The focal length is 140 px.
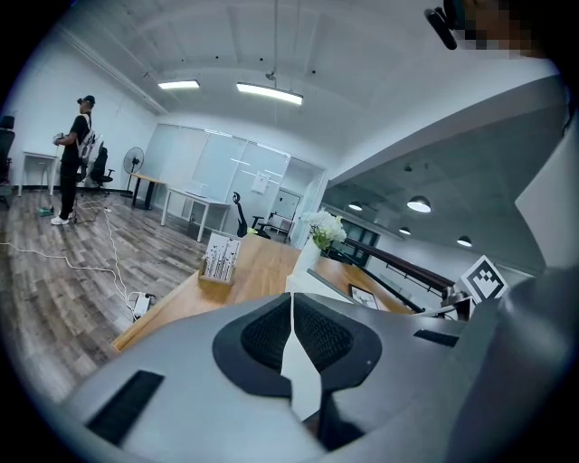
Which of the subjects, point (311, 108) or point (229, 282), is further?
point (311, 108)

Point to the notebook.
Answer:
[312, 283]

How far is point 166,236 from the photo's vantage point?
194.0 cm

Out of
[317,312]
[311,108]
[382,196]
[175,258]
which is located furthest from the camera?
[382,196]

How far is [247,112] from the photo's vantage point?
2.945m

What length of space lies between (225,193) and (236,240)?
332.7cm

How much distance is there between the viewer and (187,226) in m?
2.843

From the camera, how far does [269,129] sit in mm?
3099

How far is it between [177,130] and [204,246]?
373.2 centimetres

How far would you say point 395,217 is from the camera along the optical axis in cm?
418.2

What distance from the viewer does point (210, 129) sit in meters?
2.955

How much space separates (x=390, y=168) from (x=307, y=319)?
401.4cm

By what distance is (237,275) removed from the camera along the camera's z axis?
17.23 inches

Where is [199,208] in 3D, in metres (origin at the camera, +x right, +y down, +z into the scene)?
(-2.397, -0.555, 3.244)

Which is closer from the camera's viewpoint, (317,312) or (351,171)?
(317,312)

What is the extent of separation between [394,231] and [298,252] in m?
4.761

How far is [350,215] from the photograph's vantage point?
4.725 m

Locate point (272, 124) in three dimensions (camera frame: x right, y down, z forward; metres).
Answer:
(-0.439, -2.778, 3.078)
